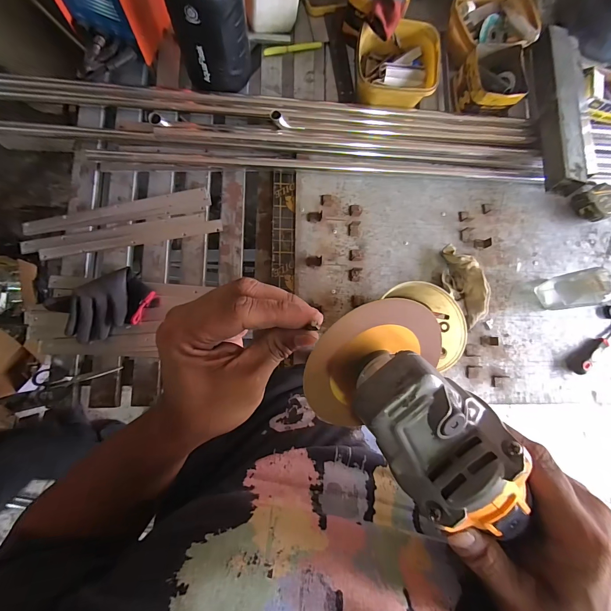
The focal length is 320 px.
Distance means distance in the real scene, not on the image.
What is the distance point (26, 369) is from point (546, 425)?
2.436m

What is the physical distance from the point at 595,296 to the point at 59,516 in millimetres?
864

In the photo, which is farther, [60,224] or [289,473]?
[60,224]

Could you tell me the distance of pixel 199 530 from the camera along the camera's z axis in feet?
0.713

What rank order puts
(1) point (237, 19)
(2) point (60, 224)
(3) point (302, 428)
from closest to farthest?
1. (3) point (302, 428)
2. (1) point (237, 19)
3. (2) point (60, 224)

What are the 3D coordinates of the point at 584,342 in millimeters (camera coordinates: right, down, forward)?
(622, 83, 705)

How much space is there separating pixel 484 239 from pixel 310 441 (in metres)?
0.622

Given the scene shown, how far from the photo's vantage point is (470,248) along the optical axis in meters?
0.708

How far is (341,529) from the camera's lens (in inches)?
9.10

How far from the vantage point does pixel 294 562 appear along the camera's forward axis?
7.80 inches

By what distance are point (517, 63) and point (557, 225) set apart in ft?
1.205

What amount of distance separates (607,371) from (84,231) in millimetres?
1171

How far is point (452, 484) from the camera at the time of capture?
0.554ft

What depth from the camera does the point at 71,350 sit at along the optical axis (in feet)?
2.038

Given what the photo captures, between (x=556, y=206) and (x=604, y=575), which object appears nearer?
(x=604, y=575)

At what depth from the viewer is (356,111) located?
29.58 inches

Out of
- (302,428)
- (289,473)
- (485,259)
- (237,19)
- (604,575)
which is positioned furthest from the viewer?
(485,259)

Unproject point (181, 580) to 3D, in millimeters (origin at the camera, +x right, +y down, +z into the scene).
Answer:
(-72, 159, 184)

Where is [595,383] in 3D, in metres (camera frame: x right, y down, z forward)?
(0.645, 0.174, 0.703)

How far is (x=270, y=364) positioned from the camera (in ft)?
0.742

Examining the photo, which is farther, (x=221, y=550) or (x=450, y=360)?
(x=450, y=360)

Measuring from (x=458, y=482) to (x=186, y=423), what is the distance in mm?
177

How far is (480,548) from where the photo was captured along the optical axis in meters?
0.190
